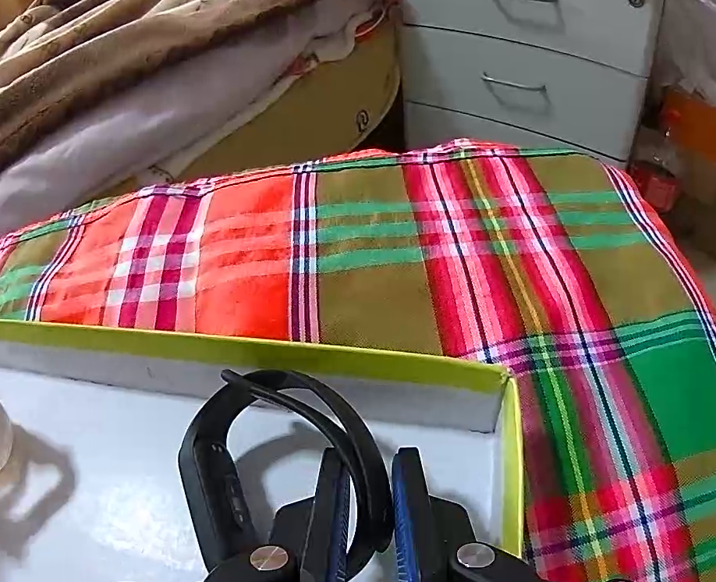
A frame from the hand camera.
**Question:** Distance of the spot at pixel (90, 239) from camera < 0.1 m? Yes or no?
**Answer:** no

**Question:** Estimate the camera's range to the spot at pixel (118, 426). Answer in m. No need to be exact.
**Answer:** About 0.15 m from the camera.

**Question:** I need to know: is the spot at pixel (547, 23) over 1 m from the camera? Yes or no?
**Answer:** no

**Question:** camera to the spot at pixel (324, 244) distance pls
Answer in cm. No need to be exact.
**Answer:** That's 20 cm.

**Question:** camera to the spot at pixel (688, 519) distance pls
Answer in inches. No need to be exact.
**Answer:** Somewhere near 4 in.

